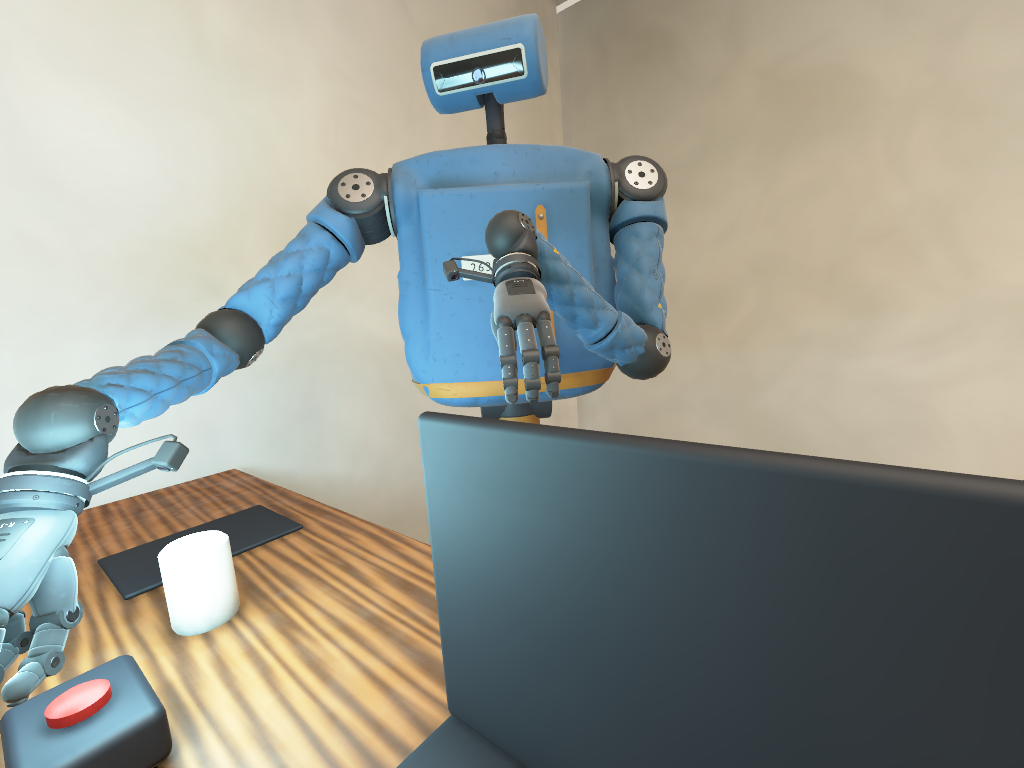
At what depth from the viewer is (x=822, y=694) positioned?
20.1cm

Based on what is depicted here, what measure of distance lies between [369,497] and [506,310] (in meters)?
1.35

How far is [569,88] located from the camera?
2.58 metres

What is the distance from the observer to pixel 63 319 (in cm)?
104.7

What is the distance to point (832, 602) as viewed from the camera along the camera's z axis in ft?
0.63

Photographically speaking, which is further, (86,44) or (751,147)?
(751,147)

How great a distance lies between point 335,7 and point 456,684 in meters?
1.93

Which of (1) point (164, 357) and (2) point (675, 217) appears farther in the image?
(2) point (675, 217)

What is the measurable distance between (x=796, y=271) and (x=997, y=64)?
854 millimetres

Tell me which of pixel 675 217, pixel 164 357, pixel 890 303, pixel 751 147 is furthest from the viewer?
pixel 675 217

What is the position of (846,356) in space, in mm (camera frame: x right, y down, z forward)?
(1427, -117, 1981)

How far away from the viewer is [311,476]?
4.956 ft

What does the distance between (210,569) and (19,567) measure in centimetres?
21.6

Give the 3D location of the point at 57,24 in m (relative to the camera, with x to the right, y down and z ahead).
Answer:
(-0.999, -0.790, 1.021)

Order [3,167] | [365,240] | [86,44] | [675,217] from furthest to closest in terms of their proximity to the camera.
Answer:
1. [675,217]
2. [86,44]
3. [3,167]
4. [365,240]

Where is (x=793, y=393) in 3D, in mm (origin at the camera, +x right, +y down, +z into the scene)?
(1291, 44, 2129)

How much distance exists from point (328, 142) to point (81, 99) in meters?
0.61

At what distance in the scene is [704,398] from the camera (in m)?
2.39

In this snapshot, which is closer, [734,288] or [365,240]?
[365,240]

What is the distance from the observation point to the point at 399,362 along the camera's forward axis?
1761 millimetres

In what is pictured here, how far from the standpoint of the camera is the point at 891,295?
73.08 inches

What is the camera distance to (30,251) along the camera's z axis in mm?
1003

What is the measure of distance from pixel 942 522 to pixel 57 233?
1503mm
